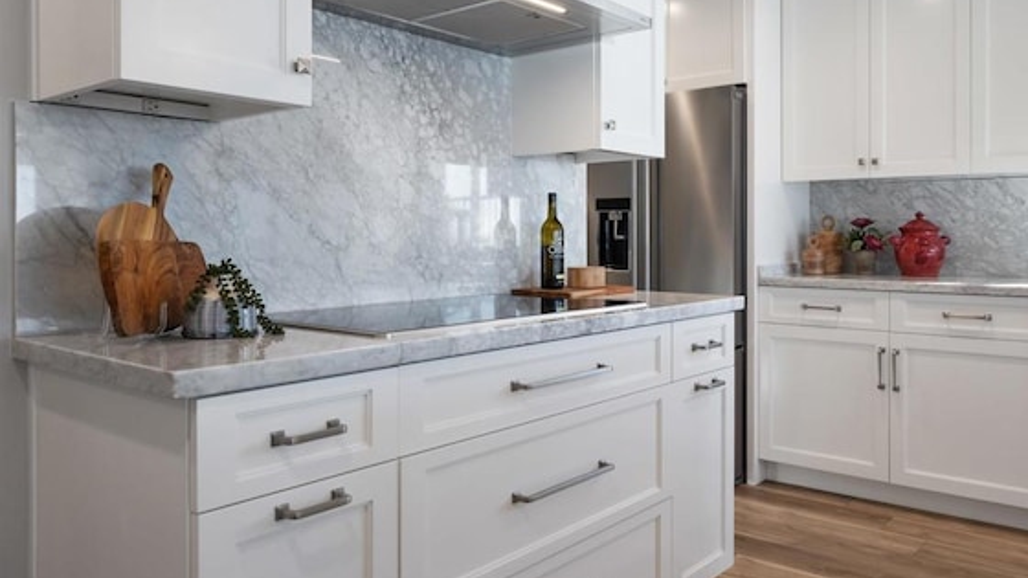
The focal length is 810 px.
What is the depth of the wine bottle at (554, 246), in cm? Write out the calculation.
Opposite edges: (553, 192), (552, 289)
Real size ≈ 31.3 cm
Size in pixels = √((553 - 552)² + (289 - 192)²) = 97 px
Distance = focal length × real size / size in pixels = 810 × 31.3 / 97 = 261.4 cm
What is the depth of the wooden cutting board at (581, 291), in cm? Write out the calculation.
Opposite edges: (510, 294), (636, 290)
Real size ≈ 38.9 cm
Size in pixels = √((636 - 510)² + (294 - 290)²) = 126 px
Distance = focal length × real size / size in pixels = 810 × 38.9 / 126 = 250.1 cm
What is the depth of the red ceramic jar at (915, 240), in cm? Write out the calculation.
Opposite edges: (920, 211), (920, 278)
Real size ≈ 29.9 cm
Size in pixels = 278 - 211 = 67 px
Distance = focal length × real size / size in pixels = 810 × 29.9 / 67 = 361.5 cm
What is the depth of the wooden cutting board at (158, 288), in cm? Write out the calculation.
Opposite edges: (98, 267), (205, 267)
Real size ≈ 20.3 cm
Size in pixels = 205 - 98 = 107 px
Distance = focal length × real size / size in pixels = 810 × 20.3 / 107 = 153.7 cm
